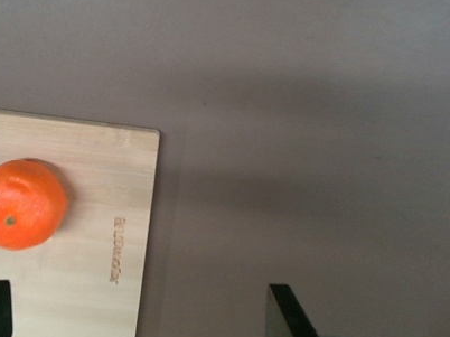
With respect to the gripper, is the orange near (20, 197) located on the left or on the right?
left
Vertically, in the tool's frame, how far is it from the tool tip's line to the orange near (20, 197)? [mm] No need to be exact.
up: 4
